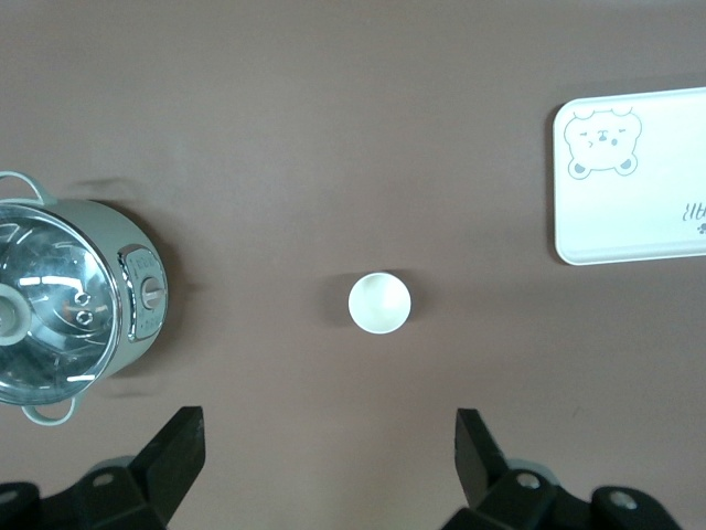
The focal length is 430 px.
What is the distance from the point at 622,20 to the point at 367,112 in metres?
0.35

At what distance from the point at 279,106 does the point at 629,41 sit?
469 millimetres

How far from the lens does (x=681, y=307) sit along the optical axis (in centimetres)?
60.5

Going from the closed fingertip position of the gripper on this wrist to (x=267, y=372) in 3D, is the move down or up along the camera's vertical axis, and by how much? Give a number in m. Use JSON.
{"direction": "down", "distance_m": 0.091}

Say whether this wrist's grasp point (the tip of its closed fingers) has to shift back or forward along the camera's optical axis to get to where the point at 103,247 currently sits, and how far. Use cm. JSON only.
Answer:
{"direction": "forward", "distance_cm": 33.0}

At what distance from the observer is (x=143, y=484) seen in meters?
0.11

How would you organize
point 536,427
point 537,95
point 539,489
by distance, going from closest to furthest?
point 539,489 < point 537,95 < point 536,427

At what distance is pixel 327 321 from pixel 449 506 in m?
0.35

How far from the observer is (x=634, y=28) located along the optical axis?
1.814ft

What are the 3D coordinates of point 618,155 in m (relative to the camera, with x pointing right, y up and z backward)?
(0.354, 0.155, -0.574)

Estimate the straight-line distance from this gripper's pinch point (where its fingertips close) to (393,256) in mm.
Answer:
454

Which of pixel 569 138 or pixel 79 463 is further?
pixel 79 463

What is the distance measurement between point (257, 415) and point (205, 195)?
335 millimetres

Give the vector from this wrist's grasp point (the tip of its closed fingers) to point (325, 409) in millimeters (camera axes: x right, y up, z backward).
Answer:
(-36, -148, -480)

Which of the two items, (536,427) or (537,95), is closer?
(537,95)

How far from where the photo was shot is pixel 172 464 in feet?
0.41

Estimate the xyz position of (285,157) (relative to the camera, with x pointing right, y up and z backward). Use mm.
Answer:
(-99, 155, -590)

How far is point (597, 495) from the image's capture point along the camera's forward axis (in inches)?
3.89

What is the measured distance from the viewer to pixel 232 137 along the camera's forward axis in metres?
0.59

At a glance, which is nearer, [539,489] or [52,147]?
[539,489]

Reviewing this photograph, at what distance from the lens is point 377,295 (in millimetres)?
532

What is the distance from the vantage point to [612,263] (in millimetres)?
598

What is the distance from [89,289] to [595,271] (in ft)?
2.25

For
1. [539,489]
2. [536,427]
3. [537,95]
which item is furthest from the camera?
[536,427]

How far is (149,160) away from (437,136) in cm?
40.1

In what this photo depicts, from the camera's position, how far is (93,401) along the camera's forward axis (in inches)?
25.75

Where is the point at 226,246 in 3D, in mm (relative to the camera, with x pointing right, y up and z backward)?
(-186, 33, -612)
